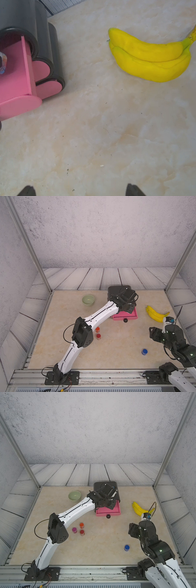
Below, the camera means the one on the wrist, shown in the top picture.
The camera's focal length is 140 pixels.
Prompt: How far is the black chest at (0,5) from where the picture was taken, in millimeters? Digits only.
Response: 226

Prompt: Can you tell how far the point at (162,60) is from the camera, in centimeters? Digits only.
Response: 26.8

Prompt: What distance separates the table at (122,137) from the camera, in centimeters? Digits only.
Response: 27.7

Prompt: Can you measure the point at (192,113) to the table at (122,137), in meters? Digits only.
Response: 0.128

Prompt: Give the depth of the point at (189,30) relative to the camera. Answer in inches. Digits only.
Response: 13.5

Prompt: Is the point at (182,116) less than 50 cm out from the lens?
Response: yes

